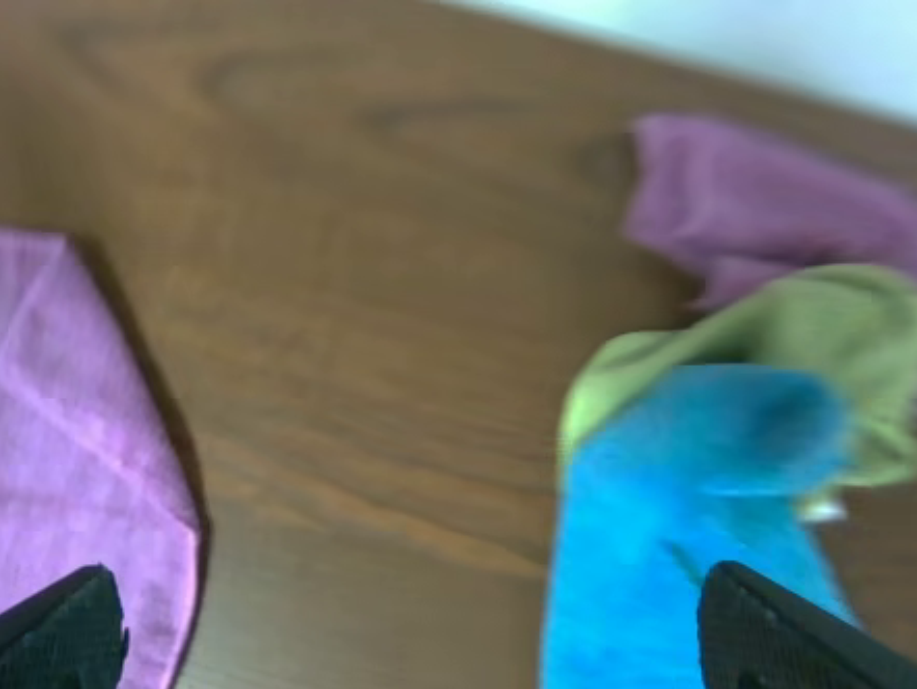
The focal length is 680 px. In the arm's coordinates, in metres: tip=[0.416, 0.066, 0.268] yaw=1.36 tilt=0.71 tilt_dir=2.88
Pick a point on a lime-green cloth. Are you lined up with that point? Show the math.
Lime-green cloth: pixel (843, 322)
Where the gripper would land if it went straight down: (377, 576)
Error right in the picture ≈ 0.226 m
Error up in the picture ≈ 0.121 m
Picture right, in the arm's axes = (cos(yaw), sin(yaw)) = (cos(1.36), sin(1.36)) = (0.209, 0.978)
Picture up, in the arm's axes = (-sin(yaw), cos(yaw)) = (-0.978, 0.209)
Move = error right × picture right + error up × picture up = 0.226 × (0.209, 0.978) + 0.121 × (-0.978, 0.209) = (-0.071, 0.246) m
Target = tip + move = (0.416, 0.066) + (-0.071, 0.246) = (0.345, 0.312) m
Distance to move = √((-0.071)² + 0.246²) = 0.256 m
Lined up (within 0.02 m)? 0.256 ≥ 0.02, so no
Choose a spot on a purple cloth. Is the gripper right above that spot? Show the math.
Purple cloth: pixel (754, 210)
Where the gripper would land if it went straight down: (377, 576)
Error right in the picture ≈ 0.205 m
Error up in the picture ≈ 0.196 m
Picture right, in the arm's axes = (cos(yaw), sin(yaw)) = (cos(1.36), sin(1.36)) = (0.209, 0.978)
Picture up, in the arm's axes = (-sin(yaw), cos(yaw)) = (-0.978, 0.209)
Move = error right × picture right + error up × picture up = 0.205 × (0.209, 0.978) + 0.196 × (-0.978, 0.209) = (-0.149, 0.241) m
Target = tip + move = (0.416, 0.066) + (-0.149, 0.241) = (0.267, 0.307) m
Distance to move = √((-0.149)² + 0.241²) = 0.283 m
Lined up (within 0.02 m)? 0.283 ≥ 0.02, so no
